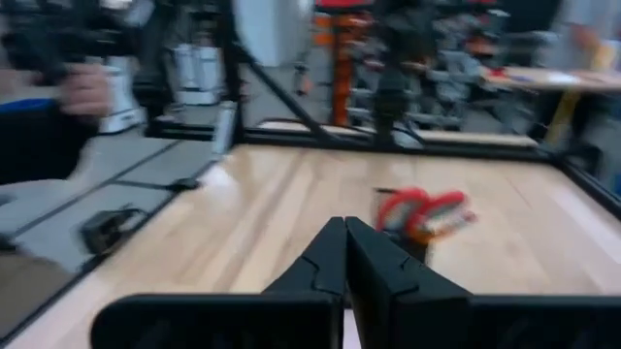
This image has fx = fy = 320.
From where this photo was taken, how far away is the point at 420,24? Reply in plain English.
Roughly 0.420 meters from the viewpoint.
When you look at this picture and think about how far things are from the camera, which would you say is nearer, the point at 457,138 or the point at 492,236? Reply in plain English.
The point at 492,236.
The point at 350,321 vs the point at 442,99, which is nearer the lens? Reply in plain English.
The point at 350,321 is nearer.
Estimate, in the real 3D scene, the distance from the point at 442,99 to the point at 222,218. Reply in plain English.
approx 1.955 meters
